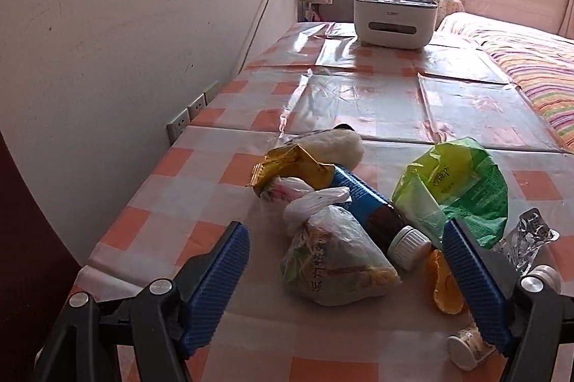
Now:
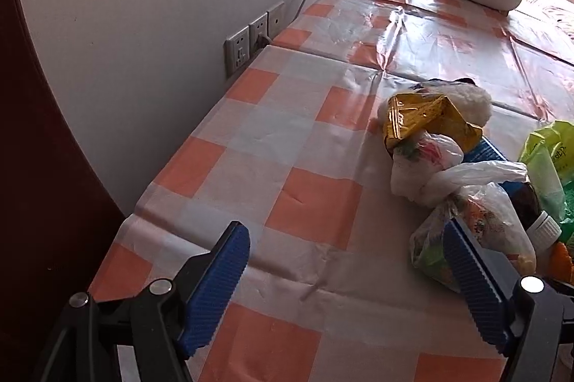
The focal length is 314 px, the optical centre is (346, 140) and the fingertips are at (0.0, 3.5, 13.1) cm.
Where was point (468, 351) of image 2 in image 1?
[340, 356]
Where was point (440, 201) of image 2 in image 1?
[296, 230]
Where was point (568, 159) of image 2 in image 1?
[453, 177]
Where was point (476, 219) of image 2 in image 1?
[316, 240]
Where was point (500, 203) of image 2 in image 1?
[339, 224]
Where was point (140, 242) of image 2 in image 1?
[91, 284]
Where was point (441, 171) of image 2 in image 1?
[287, 206]
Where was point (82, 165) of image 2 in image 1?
[47, 229]
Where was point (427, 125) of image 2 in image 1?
[281, 171]
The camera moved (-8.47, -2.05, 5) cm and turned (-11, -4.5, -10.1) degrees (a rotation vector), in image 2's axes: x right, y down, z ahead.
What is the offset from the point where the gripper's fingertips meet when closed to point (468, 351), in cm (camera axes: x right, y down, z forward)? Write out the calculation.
In image 1: (340, 356)
Lens distortion: too large to triangulate
Depth ≈ 14.6 cm
Right of the camera ≈ 7.3 cm
Down from the camera ≈ 12.6 cm
From the fingertips = (right, down, depth) − fingertips = (7.3, 12.6, 14.6) − (0.0, 3.5, 13.1) = (7.3, 9.1, 1.5) cm
Between the fingers? no
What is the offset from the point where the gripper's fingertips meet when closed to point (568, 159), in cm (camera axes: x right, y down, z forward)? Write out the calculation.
In image 1: (453, 177)
Lens distortion: too large to triangulate
Depth ≈ 24.2 cm
Right of the camera ≈ 21.0 cm
Down from the camera ≈ 1.7 cm
From the fingertips = (right, down, depth) − fingertips = (21.0, 1.7, 24.2) − (0.0, 3.5, 13.1) = (21.0, -1.8, 11.1) cm
Between the fingers? no
